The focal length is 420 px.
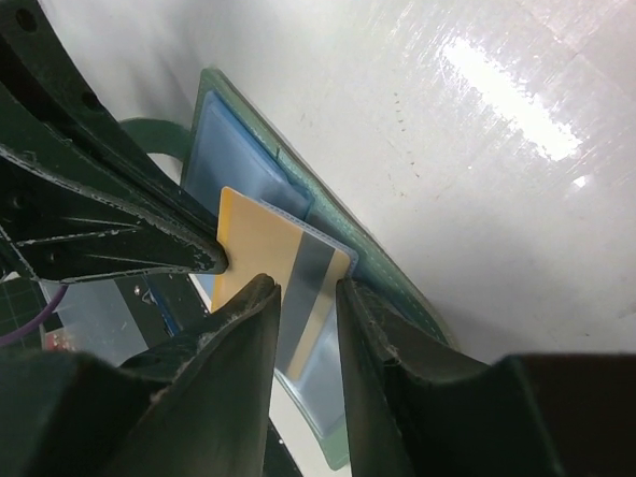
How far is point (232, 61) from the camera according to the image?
0.165 m

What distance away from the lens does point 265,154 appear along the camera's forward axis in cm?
16.2

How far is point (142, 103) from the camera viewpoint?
23.4 centimetres

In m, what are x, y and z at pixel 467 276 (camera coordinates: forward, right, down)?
(0.118, 0.042, 0.011)

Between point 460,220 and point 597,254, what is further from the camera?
point 460,220

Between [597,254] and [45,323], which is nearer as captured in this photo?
[597,254]

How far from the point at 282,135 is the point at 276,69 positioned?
0.078 feet

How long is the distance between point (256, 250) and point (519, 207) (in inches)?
3.59

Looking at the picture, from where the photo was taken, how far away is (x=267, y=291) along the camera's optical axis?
119mm

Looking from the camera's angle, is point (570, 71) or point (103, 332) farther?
point (103, 332)

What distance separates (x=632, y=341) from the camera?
9.3cm

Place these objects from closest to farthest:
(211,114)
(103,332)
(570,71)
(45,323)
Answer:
(570,71)
(211,114)
(103,332)
(45,323)

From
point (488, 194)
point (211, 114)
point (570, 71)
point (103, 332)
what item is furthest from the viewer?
point (103, 332)

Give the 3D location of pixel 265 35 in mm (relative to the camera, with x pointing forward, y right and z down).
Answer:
(148, -19, -72)

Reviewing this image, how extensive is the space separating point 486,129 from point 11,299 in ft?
8.769

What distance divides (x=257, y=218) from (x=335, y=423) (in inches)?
3.79

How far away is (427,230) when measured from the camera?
0.405ft

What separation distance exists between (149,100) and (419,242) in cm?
17.7

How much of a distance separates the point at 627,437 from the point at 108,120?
0.175 metres

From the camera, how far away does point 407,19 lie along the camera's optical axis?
10.9cm

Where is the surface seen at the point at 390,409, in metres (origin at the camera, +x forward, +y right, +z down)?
(0.056, 0.010, 0.023)

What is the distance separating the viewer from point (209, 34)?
0.172 metres

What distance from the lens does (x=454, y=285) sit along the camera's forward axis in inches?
4.81
